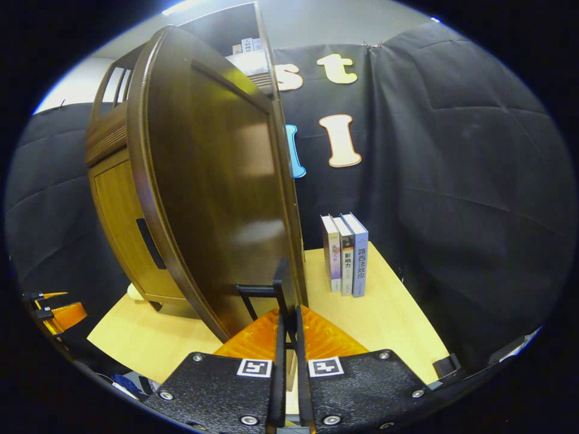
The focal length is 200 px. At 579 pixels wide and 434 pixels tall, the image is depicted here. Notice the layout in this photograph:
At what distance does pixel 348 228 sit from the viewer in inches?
19.41

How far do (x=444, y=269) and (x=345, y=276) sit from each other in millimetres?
443

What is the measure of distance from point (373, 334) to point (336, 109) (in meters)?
1.06

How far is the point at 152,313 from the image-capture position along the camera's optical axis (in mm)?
517

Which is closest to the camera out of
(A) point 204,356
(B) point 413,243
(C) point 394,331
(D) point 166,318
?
(A) point 204,356

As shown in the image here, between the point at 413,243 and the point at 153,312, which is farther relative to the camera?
the point at 413,243

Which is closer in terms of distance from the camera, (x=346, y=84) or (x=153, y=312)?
(x=153, y=312)

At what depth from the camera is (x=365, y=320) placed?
41.8cm

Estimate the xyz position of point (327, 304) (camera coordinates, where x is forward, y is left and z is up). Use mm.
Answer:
(514, -112, -294)

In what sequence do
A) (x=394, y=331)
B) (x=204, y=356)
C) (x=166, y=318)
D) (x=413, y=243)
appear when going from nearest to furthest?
(x=204, y=356) → (x=394, y=331) → (x=166, y=318) → (x=413, y=243)

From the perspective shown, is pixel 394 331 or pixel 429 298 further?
pixel 429 298

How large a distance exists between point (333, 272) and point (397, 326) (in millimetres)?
263

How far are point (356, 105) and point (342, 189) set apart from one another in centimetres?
53.1

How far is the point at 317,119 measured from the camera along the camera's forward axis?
0.84 m

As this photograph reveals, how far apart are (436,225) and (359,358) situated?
2.432ft

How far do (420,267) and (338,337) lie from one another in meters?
0.83

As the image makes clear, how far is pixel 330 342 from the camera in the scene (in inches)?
3.24

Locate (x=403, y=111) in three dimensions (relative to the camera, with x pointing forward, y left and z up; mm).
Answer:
(615, -499, 532)

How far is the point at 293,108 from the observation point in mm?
828

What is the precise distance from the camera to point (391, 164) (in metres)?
0.82

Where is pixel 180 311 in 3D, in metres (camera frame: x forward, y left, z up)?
(0.542, 0.399, -0.390)

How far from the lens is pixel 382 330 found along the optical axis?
1.203 ft

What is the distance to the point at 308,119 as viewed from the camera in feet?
2.76
